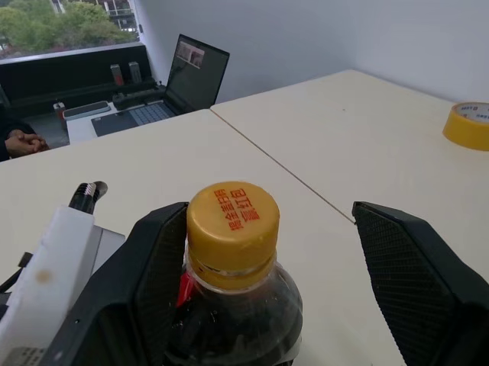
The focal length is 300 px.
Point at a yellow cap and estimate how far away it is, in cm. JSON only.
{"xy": [233, 216], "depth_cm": 8.6}
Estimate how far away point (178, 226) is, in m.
0.087
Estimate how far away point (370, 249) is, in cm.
9.2
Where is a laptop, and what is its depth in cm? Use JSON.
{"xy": [199, 64], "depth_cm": 88.0}
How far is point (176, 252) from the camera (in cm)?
8.4
